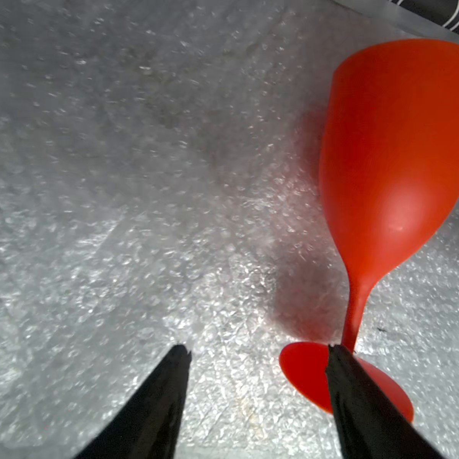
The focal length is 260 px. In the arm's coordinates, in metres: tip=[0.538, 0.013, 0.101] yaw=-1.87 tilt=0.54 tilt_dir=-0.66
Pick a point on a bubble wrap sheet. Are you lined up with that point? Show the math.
Bubble wrap sheet: at (111, 223)
Where the gripper would land: (236, 301)
Gap right in the image ≈ -0.078 m
Gap up in the image ≈ 0.050 m
Image right, in the arm's axes = (cos(yaw), sin(yaw)) = (cos(-1.87), sin(-1.87)) = (-0.295, -0.956)
Image up, in the arm's axes = (-sin(yaw), cos(yaw)) = (0.956, -0.295)
Move = gap right × image right + gap up × image up = -0.078 × (-0.295, -0.956) + 0.050 × (0.956, -0.295) = (0.071, 0.060) m
Goal = tip + move = (0.538, 0.013) + (0.071, 0.060) = (0.609, 0.073) m
Distance to move = √(0.071² + 0.060²) = 0.093 m
Lined up (within 0.02 m)? 0.093 ≥ 0.02, so no
